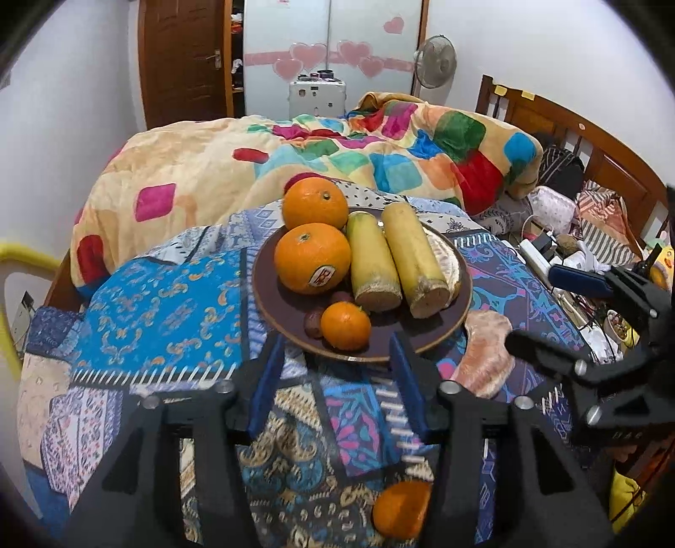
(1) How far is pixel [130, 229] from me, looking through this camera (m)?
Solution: The distance between the lens and pixel [130, 229] is 0.381 m.
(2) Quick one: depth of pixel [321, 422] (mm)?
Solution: Pixel [321, 422] has a depth from the camera of 145 mm.
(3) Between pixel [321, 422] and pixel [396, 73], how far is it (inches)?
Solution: Taking depth into account, pixel [396, 73] and pixel [321, 422] are 91.5 in apart.
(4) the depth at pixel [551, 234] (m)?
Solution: The depth of pixel [551, 234] is 0.549 m.
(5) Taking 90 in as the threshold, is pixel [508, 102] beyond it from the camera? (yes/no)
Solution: No
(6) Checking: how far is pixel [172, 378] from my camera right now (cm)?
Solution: Pixel [172, 378] is at a depth of 15.5 cm.
